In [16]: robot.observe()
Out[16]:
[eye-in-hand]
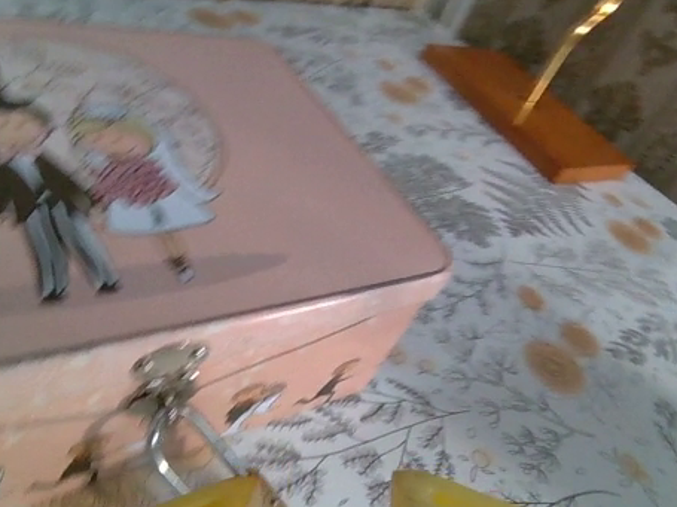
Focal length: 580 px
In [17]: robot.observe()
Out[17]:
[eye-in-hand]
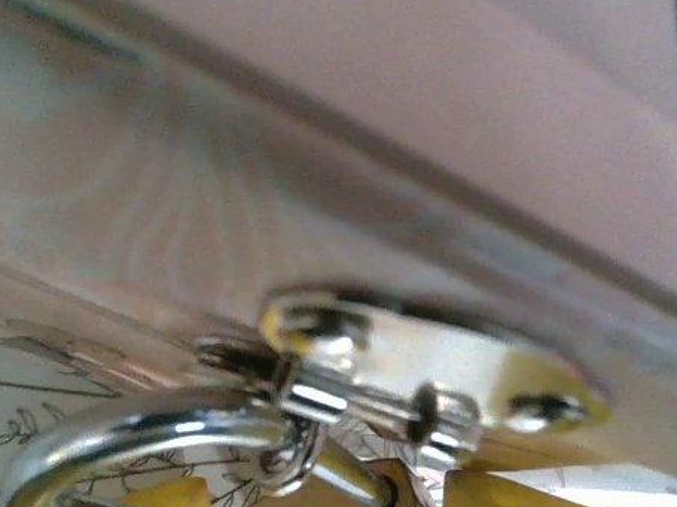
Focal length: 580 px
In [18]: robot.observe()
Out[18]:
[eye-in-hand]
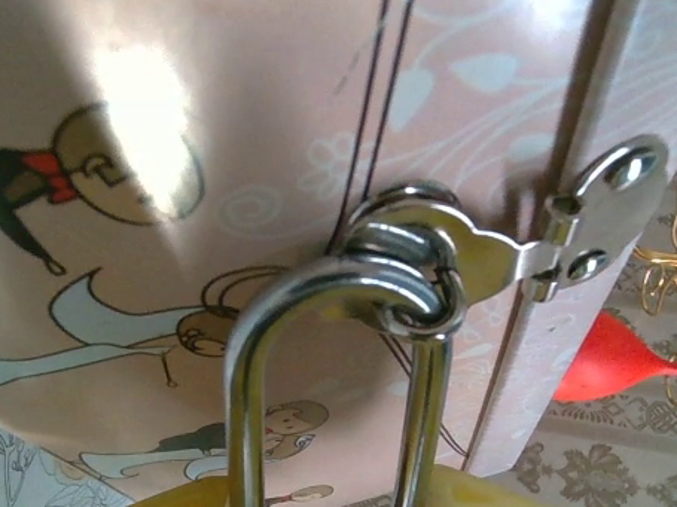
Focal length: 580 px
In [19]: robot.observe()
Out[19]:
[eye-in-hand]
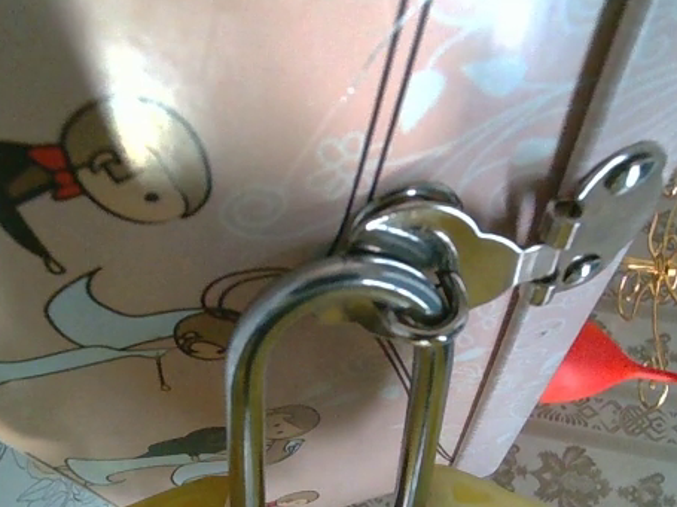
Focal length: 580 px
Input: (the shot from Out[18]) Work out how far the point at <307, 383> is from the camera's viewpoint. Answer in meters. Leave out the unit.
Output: 0.081
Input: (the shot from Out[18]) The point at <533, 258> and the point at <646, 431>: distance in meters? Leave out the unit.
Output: 0.592
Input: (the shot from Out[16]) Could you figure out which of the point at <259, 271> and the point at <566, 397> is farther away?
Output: point at <566, 397>
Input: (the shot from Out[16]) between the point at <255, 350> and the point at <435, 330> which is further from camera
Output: point at <435, 330>
